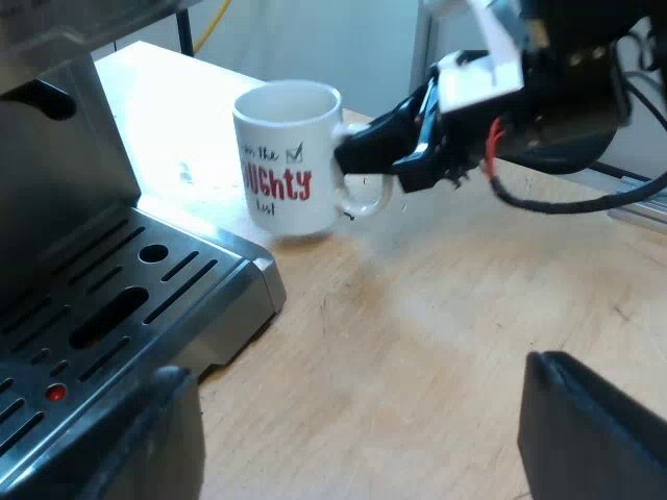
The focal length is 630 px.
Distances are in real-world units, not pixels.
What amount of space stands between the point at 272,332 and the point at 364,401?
0.086 m

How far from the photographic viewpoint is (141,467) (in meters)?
0.089

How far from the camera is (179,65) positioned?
75.2 cm

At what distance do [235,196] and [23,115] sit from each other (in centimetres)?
22.2

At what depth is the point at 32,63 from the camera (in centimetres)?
24.0

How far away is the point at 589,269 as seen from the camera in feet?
1.688

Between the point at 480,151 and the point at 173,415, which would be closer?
the point at 173,415

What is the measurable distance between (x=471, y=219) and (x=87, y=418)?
35.6 cm

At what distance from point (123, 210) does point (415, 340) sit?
22.8cm

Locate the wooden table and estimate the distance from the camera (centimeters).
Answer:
[448, 313], 47.1 centimeters

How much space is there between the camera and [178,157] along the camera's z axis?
609mm

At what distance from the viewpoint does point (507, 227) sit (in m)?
0.550

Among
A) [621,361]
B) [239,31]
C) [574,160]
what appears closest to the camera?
[621,361]

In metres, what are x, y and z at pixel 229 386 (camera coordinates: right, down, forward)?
(-0.073, 0.079, 0.414)

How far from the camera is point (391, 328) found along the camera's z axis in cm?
45.7

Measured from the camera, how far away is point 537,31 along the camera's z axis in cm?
33.9

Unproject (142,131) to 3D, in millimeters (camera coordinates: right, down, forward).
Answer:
(-201, -135, 640)

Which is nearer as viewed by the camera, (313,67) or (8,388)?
(8,388)
